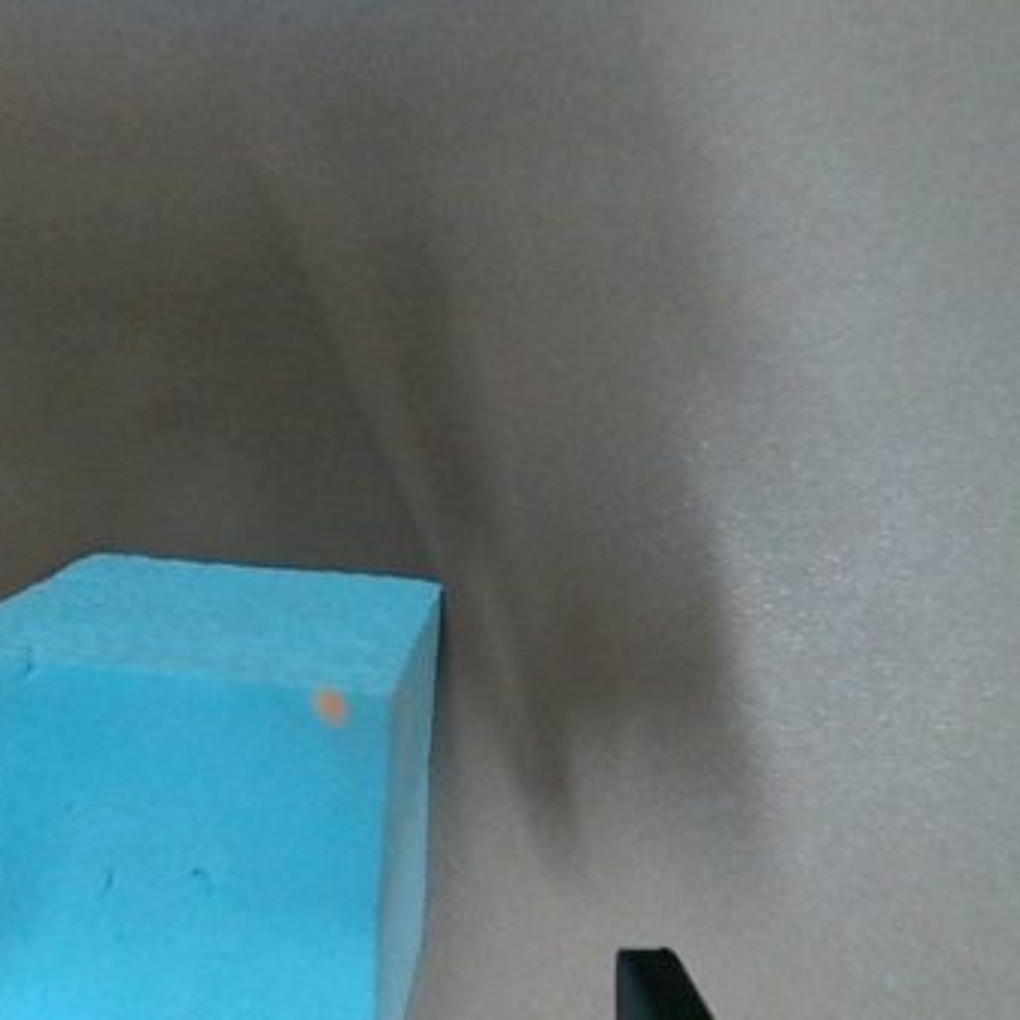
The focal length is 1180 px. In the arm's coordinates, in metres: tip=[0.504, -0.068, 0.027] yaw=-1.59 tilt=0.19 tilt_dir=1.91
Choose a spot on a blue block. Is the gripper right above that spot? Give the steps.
Blue block: at (177, 754)
Where the gripper would land: (272, 966)
Error right in the image ≈ -0.004 m
Error up in the image ≈ 0.041 m
Image right, in the arm's axes = (cos(yaw), sin(yaw)) = (cos(-1.59), sin(-1.59)) = (-0.019, -1.000)
Image up, in the arm's axes = (-sin(yaw), cos(yaw)) = (1.000, -0.019)
Move = error right × image right + error up × image up = -0.004 × (-0.019, -1.000) + 0.041 × (1.000, -0.019) = (0.041, 0.003) m
Target = tip + move = (0.504, -0.068) + (0.041, 0.003) = (0.545, -0.065) m
Distance to move = √(0.041² + 0.003²) = 0.041 m
Lined up (within 0.02 m)? 0.041 ≥ 0.02, so no
